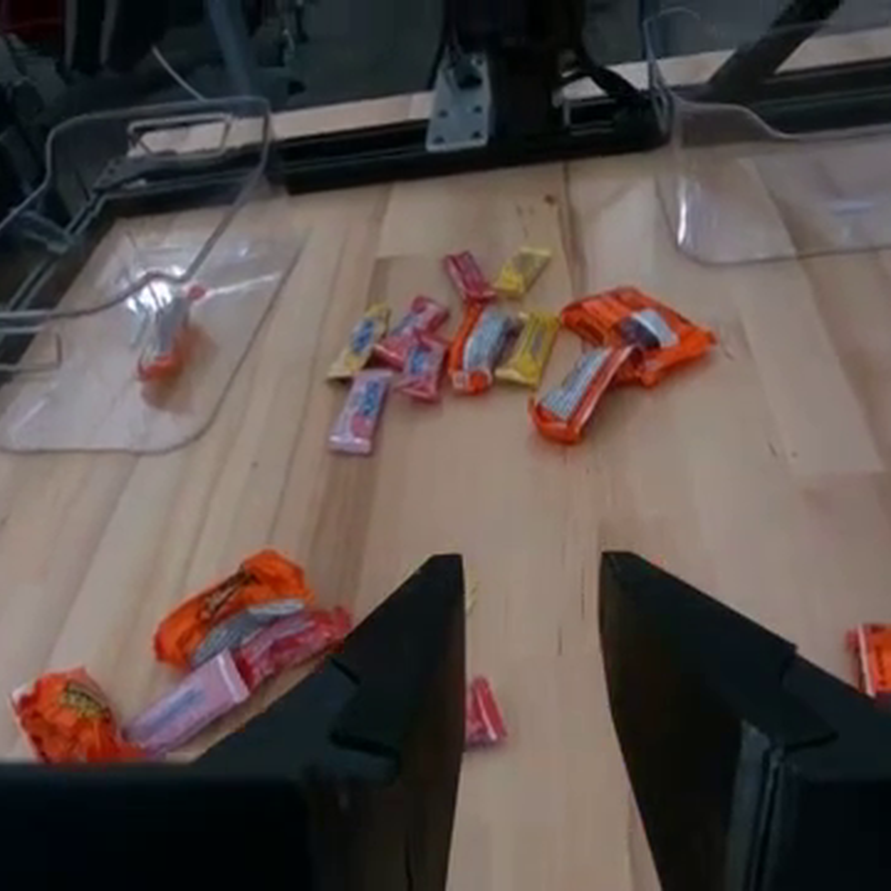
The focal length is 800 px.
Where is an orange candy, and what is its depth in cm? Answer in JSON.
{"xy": [271, 580], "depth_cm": 34.8}
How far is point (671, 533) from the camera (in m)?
0.362
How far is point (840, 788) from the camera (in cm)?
5.1
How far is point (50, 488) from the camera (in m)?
0.452
